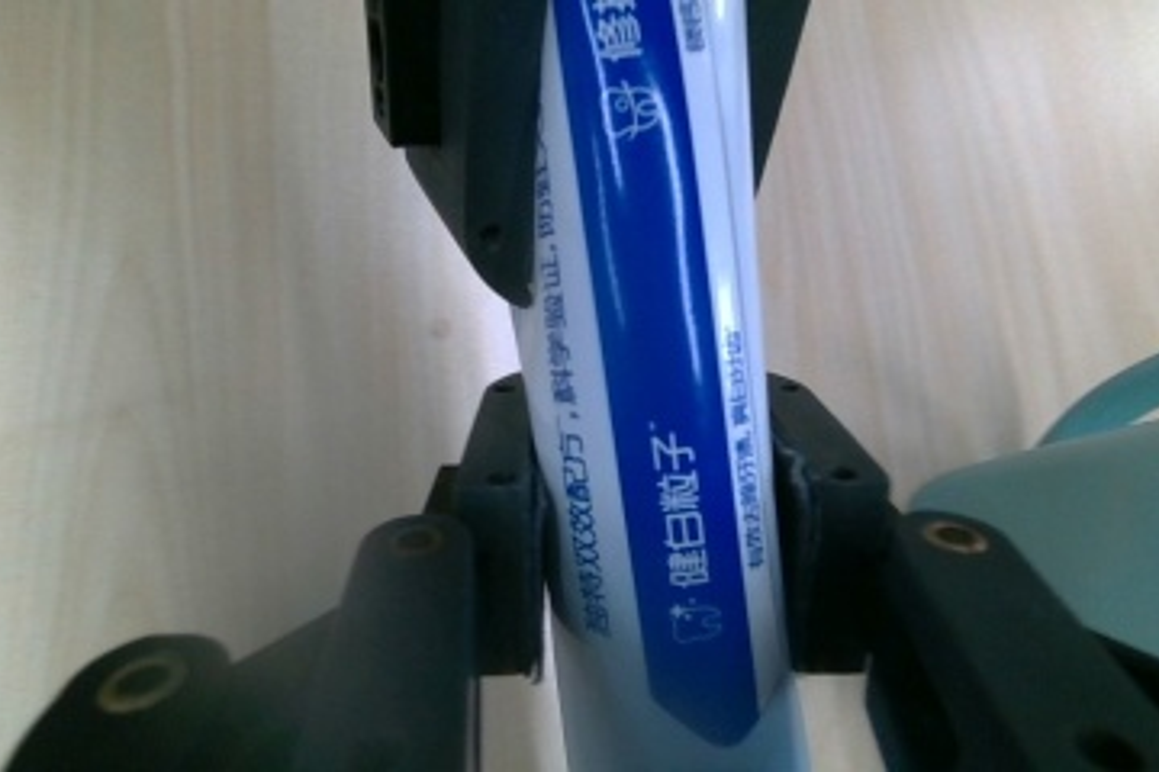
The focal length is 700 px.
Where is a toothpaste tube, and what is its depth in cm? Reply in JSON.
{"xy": [639, 329], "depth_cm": 6.3}
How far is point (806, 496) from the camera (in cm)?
7.3
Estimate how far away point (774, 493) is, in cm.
7.4
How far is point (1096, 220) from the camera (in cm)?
27.4
